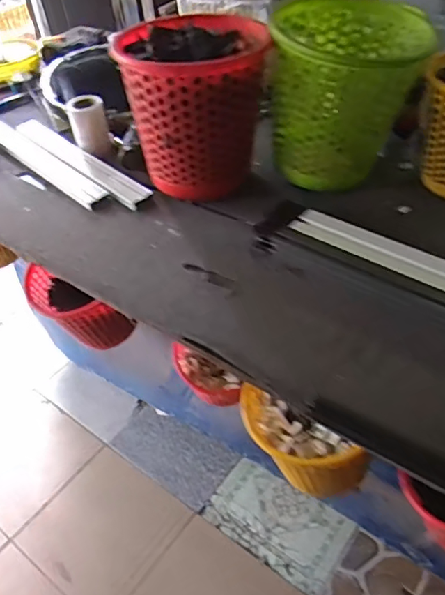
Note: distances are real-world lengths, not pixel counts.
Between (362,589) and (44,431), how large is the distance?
4.221ft

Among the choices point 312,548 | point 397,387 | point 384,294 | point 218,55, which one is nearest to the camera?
point 397,387

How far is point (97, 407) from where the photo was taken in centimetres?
206.8

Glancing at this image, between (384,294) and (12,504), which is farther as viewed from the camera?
(12,504)

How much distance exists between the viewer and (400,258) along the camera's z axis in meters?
0.76

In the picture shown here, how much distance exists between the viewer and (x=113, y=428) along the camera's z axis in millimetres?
1979

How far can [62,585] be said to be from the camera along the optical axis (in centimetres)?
155.7

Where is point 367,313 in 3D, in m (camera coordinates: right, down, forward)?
(0.199, 0.023, 0.713)

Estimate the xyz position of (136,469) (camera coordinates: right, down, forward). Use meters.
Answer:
(-0.315, 0.626, 1.839)

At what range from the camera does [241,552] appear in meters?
1.58

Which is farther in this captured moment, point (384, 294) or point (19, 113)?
point (19, 113)

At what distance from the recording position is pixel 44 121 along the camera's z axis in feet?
4.27

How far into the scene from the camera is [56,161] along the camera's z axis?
113.0cm

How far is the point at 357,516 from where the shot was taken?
1.46m

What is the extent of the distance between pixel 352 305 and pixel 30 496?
62.07 inches

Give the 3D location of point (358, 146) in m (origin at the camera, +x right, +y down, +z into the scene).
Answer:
(0.230, -0.255, 0.884)

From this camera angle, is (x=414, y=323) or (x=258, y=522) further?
(x=258, y=522)

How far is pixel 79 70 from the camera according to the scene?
1.19 metres

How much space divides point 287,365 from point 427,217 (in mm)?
416

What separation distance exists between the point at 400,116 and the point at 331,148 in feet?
0.71

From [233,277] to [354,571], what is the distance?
3.783 ft

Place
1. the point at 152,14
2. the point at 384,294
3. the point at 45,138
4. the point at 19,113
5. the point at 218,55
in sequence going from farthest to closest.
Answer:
the point at 152,14 → the point at 19,113 → the point at 45,138 → the point at 218,55 → the point at 384,294

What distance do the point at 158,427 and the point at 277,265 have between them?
131.7 centimetres
